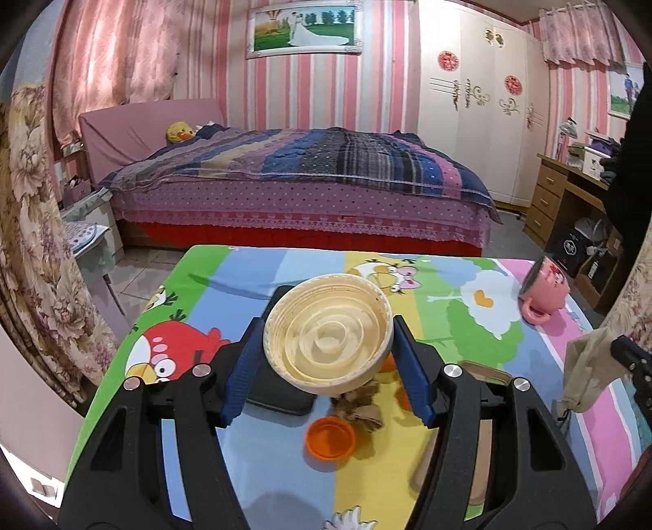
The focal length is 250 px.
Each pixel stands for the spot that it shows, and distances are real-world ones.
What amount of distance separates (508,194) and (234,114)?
10.774 feet

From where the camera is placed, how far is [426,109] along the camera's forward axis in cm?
185.0

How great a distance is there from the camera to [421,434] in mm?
168

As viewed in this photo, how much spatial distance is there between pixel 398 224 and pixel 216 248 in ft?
2.607

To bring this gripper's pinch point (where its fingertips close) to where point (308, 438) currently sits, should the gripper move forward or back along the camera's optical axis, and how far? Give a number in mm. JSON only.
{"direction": "forward", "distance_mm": 33}

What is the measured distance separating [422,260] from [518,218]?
2516 millimetres

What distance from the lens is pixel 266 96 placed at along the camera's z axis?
95.81 inches

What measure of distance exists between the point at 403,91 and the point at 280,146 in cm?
201.8

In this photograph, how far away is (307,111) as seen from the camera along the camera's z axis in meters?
2.513

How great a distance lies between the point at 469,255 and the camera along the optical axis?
1037 mm

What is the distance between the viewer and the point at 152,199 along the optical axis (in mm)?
1067

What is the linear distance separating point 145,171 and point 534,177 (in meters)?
3.416

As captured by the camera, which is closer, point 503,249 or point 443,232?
point 443,232

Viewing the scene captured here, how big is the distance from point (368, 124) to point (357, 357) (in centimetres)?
293.2

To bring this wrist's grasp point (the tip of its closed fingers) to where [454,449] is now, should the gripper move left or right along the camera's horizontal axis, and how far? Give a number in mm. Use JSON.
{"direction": "right", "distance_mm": 29}

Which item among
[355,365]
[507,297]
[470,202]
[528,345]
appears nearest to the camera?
[355,365]

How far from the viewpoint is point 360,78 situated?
2.242 meters

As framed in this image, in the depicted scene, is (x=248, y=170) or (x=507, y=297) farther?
(x=248, y=170)

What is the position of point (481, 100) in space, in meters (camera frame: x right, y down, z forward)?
(1.476, -1.503, 1.691)

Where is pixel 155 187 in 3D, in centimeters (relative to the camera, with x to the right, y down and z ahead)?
(-86.8, -36.6, 103.3)

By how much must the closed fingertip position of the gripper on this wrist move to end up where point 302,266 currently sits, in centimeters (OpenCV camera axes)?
(-3.4, -2.4, 23.5)

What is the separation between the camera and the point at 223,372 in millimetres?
71

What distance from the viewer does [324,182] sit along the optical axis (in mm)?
970

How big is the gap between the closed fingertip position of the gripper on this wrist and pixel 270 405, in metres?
0.115

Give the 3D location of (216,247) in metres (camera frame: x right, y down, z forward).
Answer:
(-0.188, -0.020, 0.406)

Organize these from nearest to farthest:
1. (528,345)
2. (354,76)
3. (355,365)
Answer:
1. (355,365)
2. (528,345)
3. (354,76)

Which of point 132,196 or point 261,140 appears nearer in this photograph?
point 132,196
